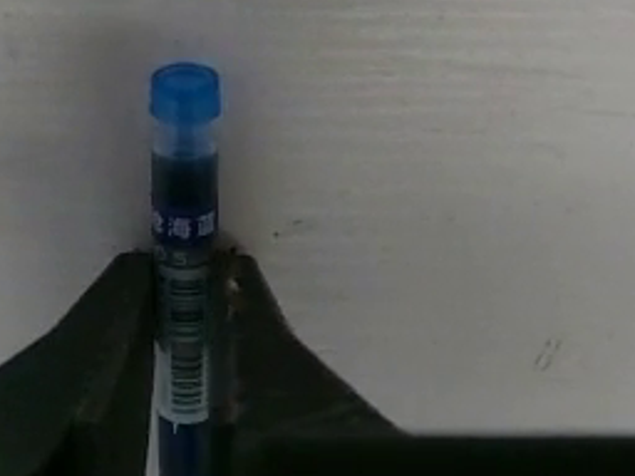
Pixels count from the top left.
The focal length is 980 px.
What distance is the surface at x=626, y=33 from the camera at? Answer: 13.4 centimeters
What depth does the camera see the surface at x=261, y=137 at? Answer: 13.8 centimeters
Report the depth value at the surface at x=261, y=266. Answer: 15.0 centimeters
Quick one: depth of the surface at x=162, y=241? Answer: 14.0 centimeters
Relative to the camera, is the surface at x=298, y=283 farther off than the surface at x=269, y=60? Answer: yep
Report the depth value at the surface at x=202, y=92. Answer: 12.9 centimeters
